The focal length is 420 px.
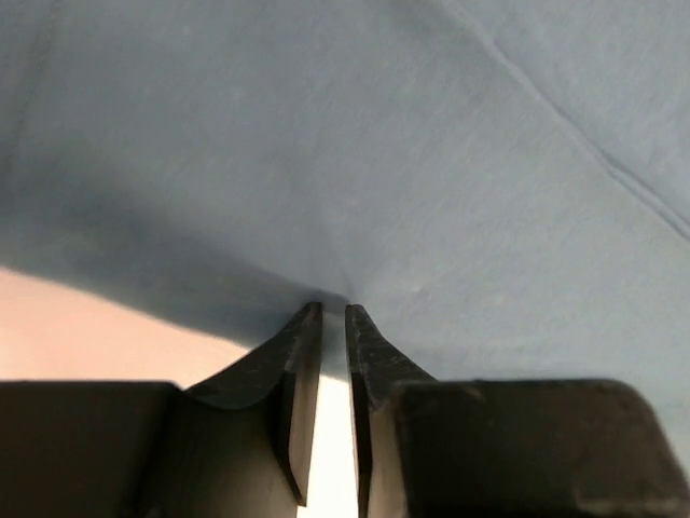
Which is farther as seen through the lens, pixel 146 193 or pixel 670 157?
pixel 670 157

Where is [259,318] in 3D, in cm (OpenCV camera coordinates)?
(-3.2, 2.0, 15.4)

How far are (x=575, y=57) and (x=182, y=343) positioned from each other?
0.17m

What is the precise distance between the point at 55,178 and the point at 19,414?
0.11 meters

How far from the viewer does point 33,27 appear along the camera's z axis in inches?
4.18

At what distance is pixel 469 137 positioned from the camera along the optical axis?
0.462 feet

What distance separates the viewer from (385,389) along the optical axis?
7.5 centimetres

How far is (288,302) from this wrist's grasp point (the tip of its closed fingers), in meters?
0.02

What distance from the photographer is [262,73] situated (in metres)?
0.12

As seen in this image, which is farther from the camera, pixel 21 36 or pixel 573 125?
pixel 573 125

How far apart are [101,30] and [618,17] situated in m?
0.15

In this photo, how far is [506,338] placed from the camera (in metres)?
0.18

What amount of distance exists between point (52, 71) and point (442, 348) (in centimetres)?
16.0

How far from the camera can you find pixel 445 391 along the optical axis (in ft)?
0.11

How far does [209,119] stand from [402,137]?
60 mm

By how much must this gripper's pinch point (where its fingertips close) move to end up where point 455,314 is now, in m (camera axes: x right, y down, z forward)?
(0.049, 0.004, 0.021)

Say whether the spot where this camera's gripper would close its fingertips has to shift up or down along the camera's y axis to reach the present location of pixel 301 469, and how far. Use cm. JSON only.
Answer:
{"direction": "down", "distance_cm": 3.2}

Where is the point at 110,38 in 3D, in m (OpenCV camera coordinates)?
(-0.063, -0.060, 0.110)

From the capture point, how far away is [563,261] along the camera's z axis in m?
0.17

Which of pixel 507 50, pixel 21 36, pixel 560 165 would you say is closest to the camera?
pixel 21 36

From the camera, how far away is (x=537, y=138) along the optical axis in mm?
145

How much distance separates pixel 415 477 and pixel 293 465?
62mm

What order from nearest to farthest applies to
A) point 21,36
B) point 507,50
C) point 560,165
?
1. point 21,36
2. point 507,50
3. point 560,165

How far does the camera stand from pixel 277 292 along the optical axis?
0.495 feet

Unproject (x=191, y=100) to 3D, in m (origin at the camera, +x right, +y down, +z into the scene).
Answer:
(-0.045, -0.047, 0.120)

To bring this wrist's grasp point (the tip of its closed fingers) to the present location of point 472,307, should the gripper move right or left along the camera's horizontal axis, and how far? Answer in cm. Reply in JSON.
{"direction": "right", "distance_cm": 5.6}

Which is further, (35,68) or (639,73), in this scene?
(639,73)
